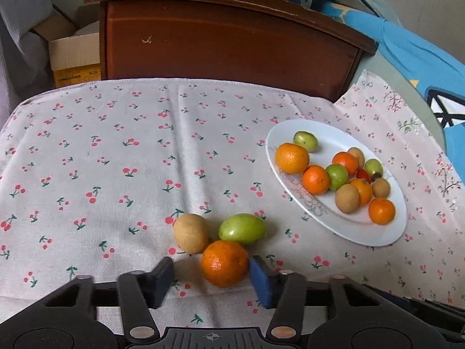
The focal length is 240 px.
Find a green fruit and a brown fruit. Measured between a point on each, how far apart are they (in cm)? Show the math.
Green fruit: at (242, 228), depth ≈ 17.3 cm
Brown fruit: at (191, 232), depth ≈ 16.6 cm
Difference in the image plane ≈ 3.6 cm
Depth difference = 17.3 - 16.6 = 0.7 cm
Distance = √(difference in the image plane² + depth difference²) = √(3.6² + 0.7²) = 3.7 cm
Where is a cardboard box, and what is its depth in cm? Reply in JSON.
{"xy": [73, 57], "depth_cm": 36.0}
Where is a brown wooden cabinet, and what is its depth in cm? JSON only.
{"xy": [226, 41], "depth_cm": 30.6}
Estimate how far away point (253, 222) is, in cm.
17.7
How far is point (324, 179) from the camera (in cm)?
21.8
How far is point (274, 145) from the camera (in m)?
0.259
